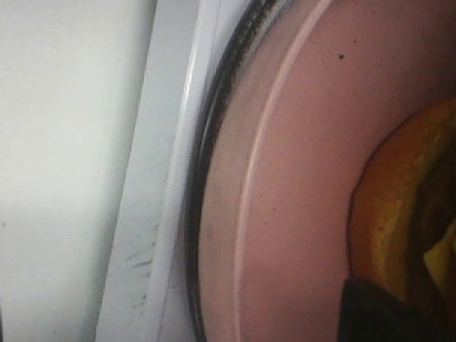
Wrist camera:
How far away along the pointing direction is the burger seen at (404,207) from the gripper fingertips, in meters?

The burger seen at (404,207) is 0.085 m ahead.

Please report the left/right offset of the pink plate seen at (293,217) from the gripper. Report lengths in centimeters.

Estimate: 5.0 cm right.

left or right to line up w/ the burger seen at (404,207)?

I'm going with right.

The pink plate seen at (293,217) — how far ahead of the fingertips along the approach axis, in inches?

The pink plate seen at (293,217) is 3.7 in ahead.

